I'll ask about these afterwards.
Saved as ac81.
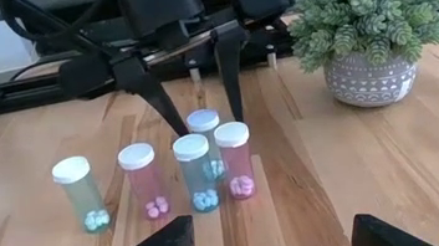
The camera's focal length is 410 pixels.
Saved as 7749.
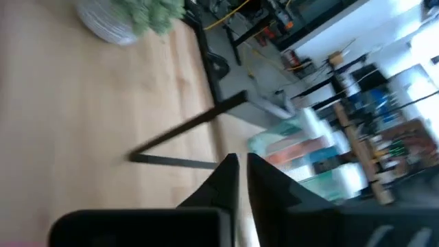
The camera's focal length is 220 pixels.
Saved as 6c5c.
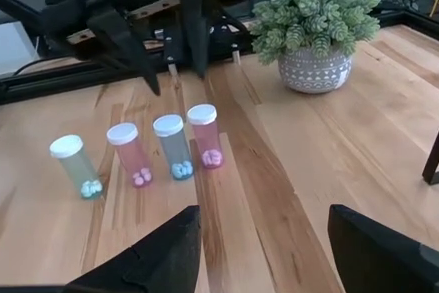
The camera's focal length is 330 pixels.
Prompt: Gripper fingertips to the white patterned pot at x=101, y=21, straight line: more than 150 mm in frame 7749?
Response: Yes

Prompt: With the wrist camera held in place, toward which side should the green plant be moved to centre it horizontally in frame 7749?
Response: Right

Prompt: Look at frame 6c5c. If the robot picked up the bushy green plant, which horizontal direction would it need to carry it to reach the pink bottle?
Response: Left

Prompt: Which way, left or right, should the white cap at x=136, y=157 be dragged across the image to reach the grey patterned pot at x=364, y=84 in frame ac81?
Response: Right

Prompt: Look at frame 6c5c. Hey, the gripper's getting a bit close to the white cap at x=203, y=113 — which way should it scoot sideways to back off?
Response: Right

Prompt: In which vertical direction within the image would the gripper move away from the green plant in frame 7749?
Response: Down

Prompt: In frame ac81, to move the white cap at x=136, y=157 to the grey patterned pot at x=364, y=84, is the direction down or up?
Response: Up

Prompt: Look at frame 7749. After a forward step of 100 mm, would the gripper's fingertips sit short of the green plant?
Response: Yes

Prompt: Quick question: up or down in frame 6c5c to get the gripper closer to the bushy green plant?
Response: Up

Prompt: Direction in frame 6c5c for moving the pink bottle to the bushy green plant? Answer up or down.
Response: Up

